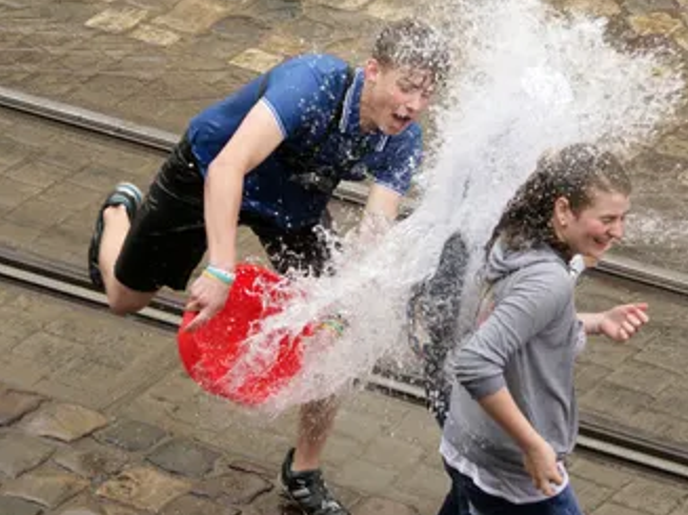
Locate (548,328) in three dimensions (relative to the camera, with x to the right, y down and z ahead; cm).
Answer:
(55, 19, 1025)

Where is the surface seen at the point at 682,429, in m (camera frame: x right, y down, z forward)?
(1.26, 0.64, 14.22)

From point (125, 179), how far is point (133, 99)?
4.03 ft

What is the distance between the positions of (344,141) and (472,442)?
180 cm

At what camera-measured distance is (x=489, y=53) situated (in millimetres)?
14487

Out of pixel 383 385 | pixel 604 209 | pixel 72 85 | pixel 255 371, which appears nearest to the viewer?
pixel 604 209

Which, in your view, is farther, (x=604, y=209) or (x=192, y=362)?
(x=192, y=362)

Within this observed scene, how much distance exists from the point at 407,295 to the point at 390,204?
0.33 m

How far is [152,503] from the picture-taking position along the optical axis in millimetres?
13119

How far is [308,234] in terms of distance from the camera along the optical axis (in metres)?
12.8

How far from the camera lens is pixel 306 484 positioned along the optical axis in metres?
13.0

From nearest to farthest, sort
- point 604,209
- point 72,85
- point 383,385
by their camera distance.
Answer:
point 604,209
point 383,385
point 72,85

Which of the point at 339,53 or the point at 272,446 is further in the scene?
the point at 339,53

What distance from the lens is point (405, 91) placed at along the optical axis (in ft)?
38.0

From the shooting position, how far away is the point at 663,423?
46.8 feet

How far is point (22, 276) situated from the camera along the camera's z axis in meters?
15.5

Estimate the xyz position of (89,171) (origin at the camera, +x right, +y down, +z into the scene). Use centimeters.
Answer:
(-112, -38, 1679)

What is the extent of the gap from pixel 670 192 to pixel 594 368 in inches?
88.4

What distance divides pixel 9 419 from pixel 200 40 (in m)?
5.25

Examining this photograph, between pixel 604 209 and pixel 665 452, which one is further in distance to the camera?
pixel 665 452

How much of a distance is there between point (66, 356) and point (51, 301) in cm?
68

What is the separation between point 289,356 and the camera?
12128 mm

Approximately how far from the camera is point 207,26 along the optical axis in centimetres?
1900
